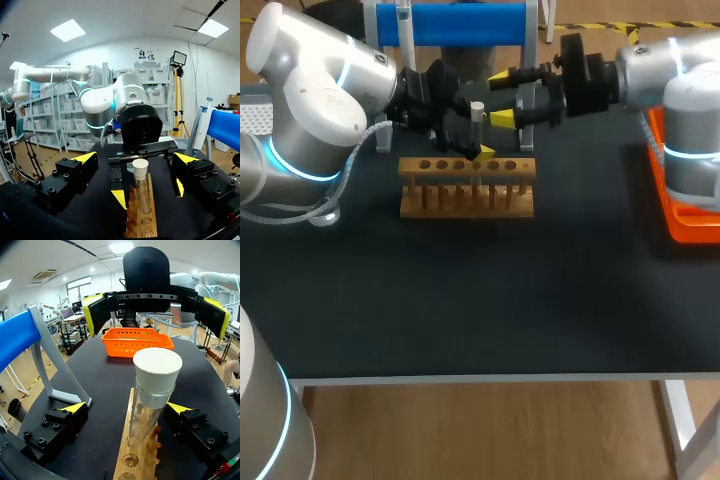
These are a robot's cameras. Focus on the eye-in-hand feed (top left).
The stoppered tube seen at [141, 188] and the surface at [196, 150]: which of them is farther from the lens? The surface at [196, 150].
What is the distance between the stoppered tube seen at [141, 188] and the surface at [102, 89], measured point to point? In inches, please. 11.4 inches.
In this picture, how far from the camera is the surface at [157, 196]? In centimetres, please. 26.0 centimetres.
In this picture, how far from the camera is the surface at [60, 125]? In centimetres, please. 216.3 centimetres.
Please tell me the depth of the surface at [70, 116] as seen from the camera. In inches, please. 101.3 inches.
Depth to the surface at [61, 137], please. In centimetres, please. 243.9 centimetres.
